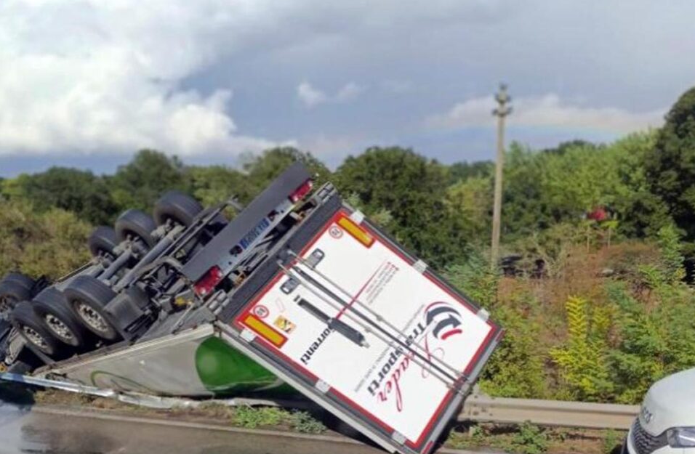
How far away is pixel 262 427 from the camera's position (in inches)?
311

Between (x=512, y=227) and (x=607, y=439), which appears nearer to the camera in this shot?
(x=607, y=439)

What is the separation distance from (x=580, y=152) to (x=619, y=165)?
17.5 meters

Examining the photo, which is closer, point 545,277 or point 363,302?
point 363,302

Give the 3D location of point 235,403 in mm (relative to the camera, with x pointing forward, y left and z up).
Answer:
(8275, 1178, -1866)

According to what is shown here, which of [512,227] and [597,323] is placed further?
[512,227]

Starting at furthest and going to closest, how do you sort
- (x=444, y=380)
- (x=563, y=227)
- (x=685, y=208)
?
(x=685, y=208) → (x=563, y=227) → (x=444, y=380)

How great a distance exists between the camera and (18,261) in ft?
59.3

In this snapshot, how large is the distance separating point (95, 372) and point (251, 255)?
2.40m

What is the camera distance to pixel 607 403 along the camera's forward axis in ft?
24.6

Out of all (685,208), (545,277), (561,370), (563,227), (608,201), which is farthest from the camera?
(608,201)

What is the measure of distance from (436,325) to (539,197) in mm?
34342

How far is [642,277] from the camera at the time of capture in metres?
9.83

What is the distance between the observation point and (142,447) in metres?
7.36

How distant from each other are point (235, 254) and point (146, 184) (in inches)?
2294

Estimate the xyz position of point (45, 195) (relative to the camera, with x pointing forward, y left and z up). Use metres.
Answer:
(42.43, 16.42, 1.70)

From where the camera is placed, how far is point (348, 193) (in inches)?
586

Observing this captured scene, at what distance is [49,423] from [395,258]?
13.4 ft

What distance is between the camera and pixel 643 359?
766 centimetres

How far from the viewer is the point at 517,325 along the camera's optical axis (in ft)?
28.0

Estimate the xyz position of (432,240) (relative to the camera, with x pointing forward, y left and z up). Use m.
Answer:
(15.91, -1.72, -0.26)

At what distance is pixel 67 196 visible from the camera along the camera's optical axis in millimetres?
36070

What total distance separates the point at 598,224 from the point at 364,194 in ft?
56.2
